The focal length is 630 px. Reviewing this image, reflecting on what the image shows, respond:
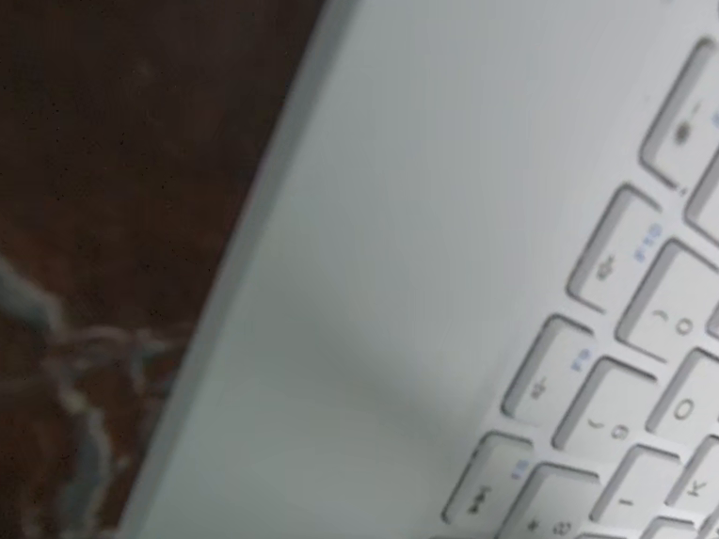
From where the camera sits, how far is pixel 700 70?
0.225 feet

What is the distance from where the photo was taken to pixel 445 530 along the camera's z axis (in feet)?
0.263

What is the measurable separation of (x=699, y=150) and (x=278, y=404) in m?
0.056

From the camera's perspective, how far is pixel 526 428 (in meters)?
0.079

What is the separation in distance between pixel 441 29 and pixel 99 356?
4.0 centimetres

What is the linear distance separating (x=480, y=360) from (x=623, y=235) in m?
0.022

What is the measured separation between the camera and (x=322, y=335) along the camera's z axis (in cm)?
6.5

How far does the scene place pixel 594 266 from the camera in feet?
0.240

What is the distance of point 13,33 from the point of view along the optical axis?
5.2cm

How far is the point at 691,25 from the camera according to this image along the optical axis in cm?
6.6

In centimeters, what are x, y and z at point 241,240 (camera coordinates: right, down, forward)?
(-1.0, -0.2, 6.0)

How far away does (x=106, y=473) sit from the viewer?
64mm

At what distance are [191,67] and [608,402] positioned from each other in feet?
0.205

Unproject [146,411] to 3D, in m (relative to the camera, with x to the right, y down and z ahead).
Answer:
(-0.019, 0.013, 0.063)

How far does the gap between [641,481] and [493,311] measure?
47 mm

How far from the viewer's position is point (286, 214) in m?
0.060

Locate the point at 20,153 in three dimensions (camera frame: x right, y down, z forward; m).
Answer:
(-0.024, -0.007, 0.055)
